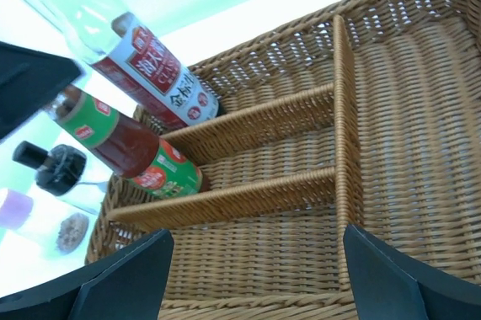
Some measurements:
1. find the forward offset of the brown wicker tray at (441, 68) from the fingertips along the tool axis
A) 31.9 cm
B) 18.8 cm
B
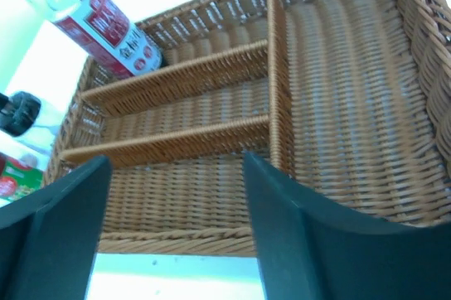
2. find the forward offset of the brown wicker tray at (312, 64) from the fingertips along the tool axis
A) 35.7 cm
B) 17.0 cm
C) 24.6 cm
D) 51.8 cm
B
